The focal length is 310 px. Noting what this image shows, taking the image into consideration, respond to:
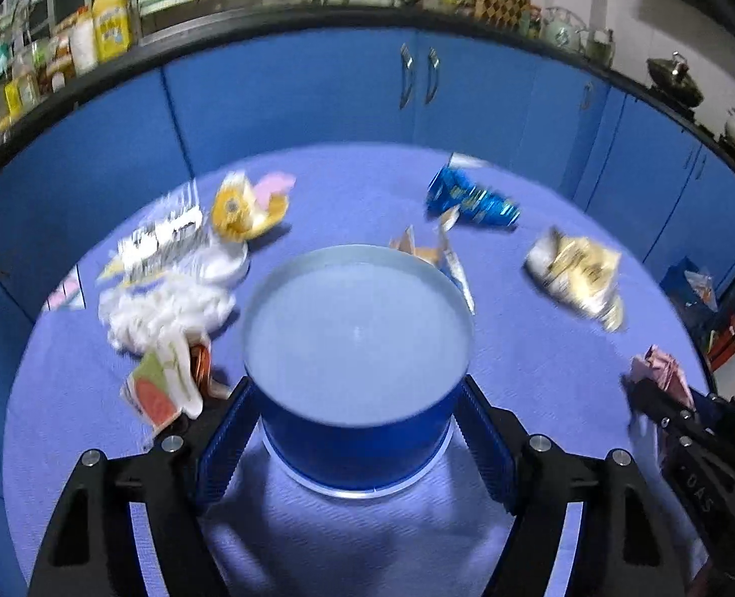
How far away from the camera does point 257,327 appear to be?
0.093 meters

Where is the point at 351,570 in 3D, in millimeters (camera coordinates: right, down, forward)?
(-5, 112, 92)

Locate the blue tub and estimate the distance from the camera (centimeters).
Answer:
[357, 364], 8.7 centimeters

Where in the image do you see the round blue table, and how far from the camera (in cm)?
(532, 354), 16.1 cm

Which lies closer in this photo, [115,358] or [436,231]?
[115,358]

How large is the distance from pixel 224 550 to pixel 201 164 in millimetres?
423

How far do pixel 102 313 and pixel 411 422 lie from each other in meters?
0.187

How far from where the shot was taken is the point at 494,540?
9.7 centimetres

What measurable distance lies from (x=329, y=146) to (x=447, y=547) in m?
0.378

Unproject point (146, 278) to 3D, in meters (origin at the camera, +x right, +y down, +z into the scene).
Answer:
(-0.170, -0.016, 0.195)

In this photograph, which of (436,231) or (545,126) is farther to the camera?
(545,126)

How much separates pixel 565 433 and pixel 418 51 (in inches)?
21.40

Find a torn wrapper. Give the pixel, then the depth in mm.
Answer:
(163,390), 99 mm

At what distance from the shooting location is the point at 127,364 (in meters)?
0.148

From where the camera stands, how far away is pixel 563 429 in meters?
0.131

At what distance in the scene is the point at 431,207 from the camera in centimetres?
24.1

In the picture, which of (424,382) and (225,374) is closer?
(424,382)

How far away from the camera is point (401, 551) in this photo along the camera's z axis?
9.8 cm

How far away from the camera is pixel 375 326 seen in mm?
95

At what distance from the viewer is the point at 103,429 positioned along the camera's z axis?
11.9 centimetres
